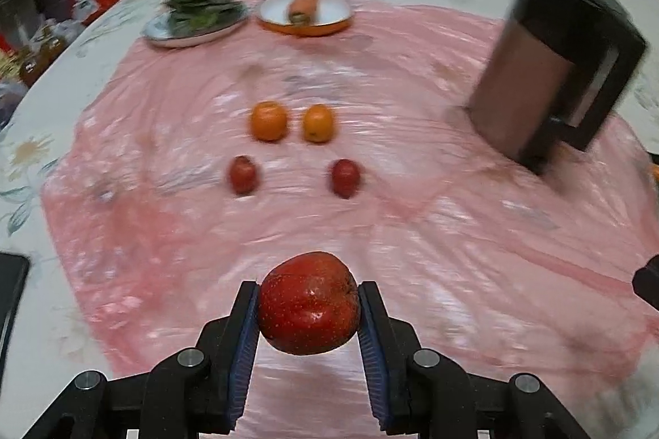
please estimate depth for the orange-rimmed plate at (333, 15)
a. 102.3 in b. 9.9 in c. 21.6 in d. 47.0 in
c.
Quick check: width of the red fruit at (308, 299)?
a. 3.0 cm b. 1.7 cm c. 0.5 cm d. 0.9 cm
a.
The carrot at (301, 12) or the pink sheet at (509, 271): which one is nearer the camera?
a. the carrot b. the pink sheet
b.
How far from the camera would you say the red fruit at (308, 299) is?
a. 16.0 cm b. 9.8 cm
b.
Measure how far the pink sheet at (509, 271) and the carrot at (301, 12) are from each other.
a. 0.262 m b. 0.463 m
b.
